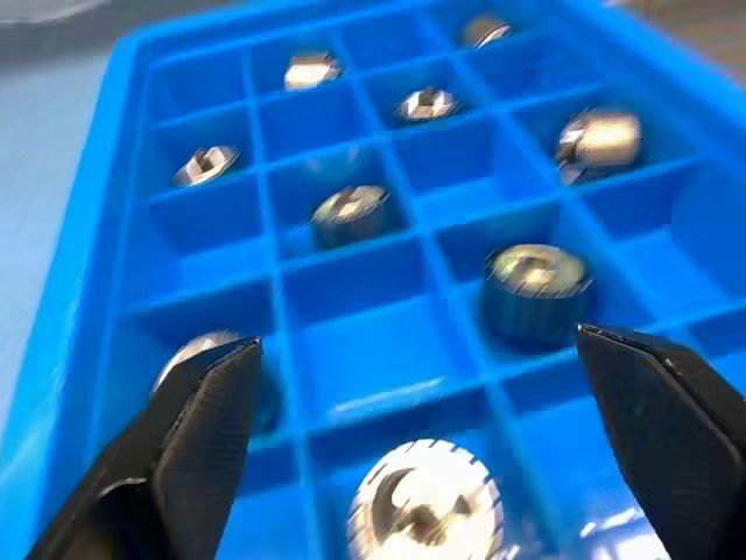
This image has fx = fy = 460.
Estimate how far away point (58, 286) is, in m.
0.126
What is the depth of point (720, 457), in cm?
6.2
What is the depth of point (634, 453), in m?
0.081
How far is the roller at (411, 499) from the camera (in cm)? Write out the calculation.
Actual size ≈ 3.7 cm
Endpoints: (353, 499), (500, 499)
Size in pixels = 500 − 353 = 147 px
Depth = focal length × actual size / size in pixels = 460 × 3.7 / 147 = 11.6 cm
